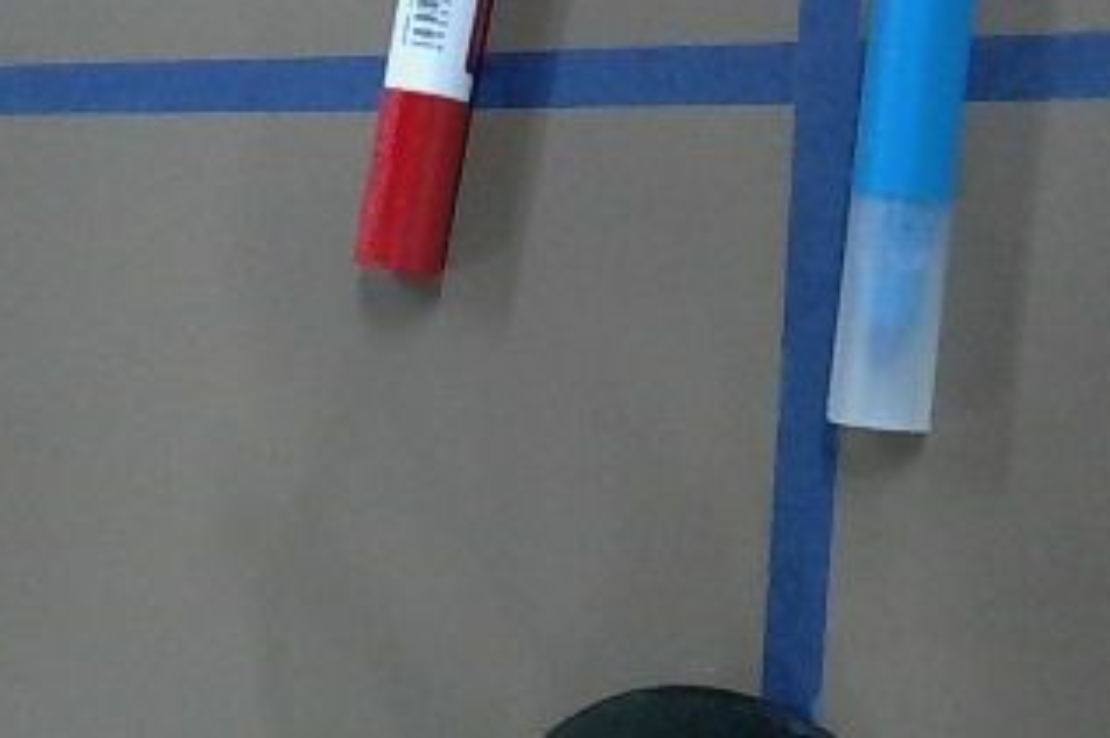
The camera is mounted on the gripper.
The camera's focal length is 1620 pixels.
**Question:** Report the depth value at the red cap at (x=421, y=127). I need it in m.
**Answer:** Roughly 0.275 m

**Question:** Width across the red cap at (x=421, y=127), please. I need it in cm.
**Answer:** Roughly 1.6 cm

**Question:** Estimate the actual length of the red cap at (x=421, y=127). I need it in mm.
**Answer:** Roughly 30 mm

